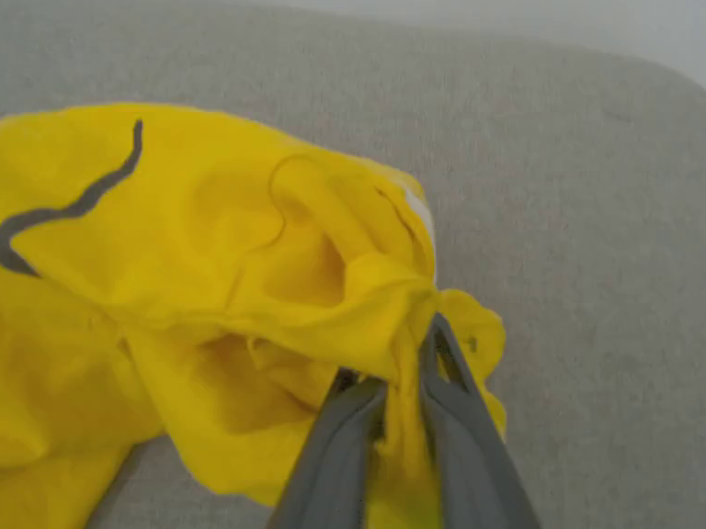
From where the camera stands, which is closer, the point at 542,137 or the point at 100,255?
the point at 100,255

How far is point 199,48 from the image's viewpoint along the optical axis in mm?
319

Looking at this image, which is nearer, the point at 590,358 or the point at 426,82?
the point at 590,358

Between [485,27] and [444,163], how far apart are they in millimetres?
254

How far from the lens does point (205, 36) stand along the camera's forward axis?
329mm

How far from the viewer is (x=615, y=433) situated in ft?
0.616

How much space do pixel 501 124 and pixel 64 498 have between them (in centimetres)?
29.7

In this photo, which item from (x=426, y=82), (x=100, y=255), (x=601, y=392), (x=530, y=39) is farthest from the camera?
(x=530, y=39)

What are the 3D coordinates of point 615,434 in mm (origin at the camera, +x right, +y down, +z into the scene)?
(119, 77, 187)

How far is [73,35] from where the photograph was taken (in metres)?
0.320

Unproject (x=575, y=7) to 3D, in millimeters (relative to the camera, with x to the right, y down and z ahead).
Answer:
(206, -239, 415)

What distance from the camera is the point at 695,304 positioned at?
0.735 feet

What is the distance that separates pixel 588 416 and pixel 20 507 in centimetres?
23.1

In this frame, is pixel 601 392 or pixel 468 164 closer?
pixel 601 392

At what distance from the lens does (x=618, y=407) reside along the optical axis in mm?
194

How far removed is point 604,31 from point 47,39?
45.7 centimetres

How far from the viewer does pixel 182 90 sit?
292 millimetres

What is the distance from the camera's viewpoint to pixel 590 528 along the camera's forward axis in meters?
0.168

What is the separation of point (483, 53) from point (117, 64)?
24.3 cm

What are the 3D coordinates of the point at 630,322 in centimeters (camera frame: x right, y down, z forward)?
(14.2, 2.9, 21.7)

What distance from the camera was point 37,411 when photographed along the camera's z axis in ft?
0.518

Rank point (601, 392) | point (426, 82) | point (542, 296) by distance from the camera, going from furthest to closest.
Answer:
point (426, 82) → point (542, 296) → point (601, 392)

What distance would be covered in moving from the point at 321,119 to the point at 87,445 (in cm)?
20.8
